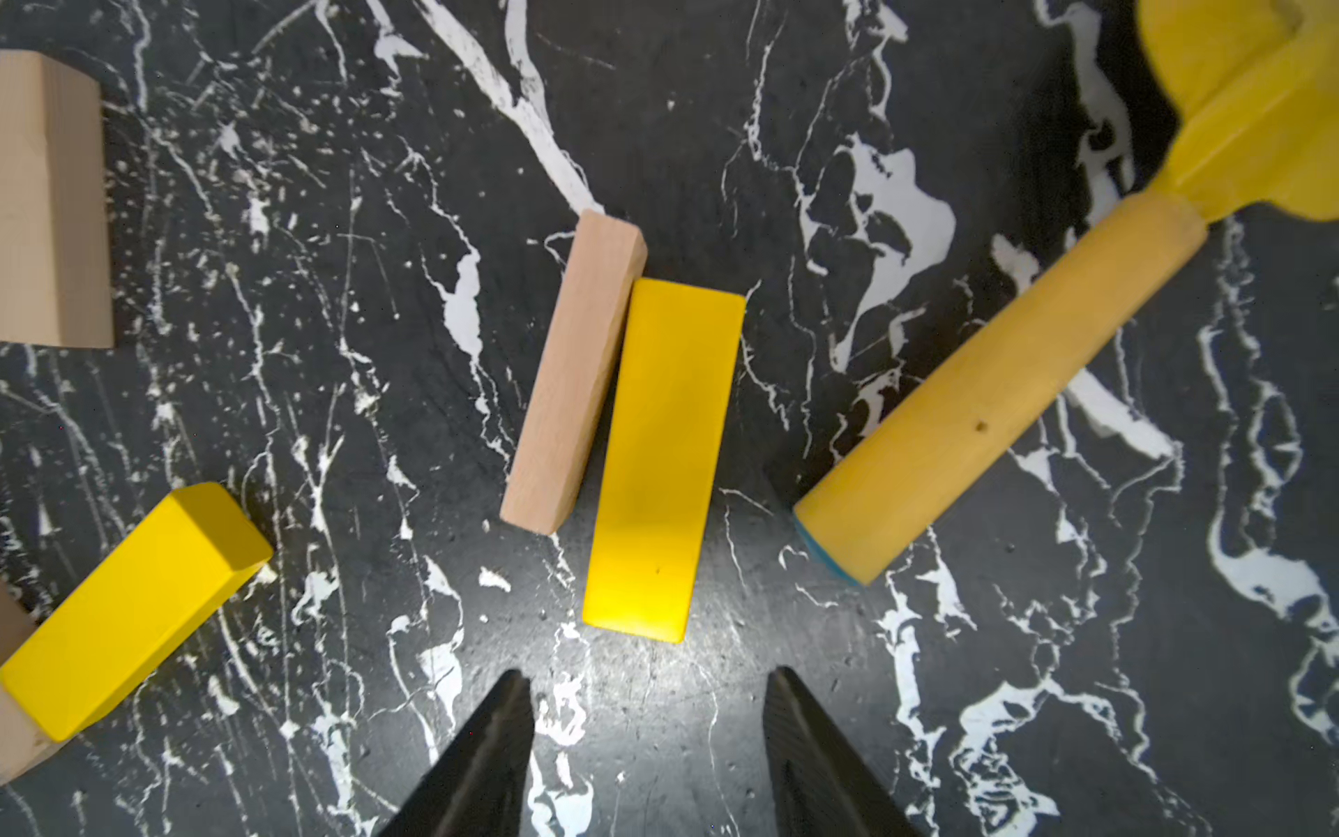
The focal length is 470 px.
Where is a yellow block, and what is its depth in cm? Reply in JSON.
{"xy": [681, 344], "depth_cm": 12.0}
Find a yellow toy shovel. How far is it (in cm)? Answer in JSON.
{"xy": [955, 416], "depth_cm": 10.7}
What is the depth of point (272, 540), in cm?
15.6
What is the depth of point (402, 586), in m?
0.154
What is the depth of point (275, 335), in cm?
14.8
